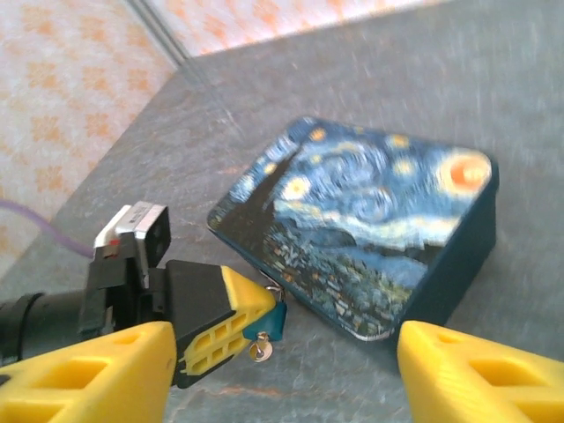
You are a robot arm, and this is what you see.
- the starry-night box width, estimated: 0.129m.
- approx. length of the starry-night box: 0.184m.
